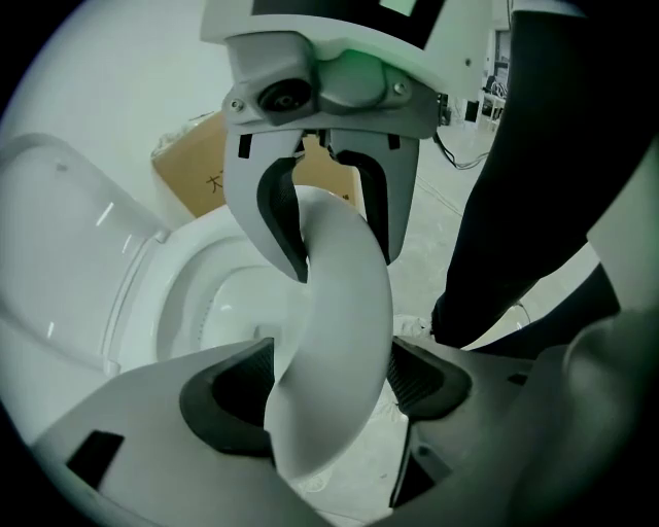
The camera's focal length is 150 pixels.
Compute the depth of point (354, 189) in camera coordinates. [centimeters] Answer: 60.8 cm
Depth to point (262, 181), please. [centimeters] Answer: 7.0 cm
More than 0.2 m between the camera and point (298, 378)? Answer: no
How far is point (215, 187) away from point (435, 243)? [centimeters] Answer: 98.8 cm
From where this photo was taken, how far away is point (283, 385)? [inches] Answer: 2.9 in
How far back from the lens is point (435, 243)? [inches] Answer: 25.3 in
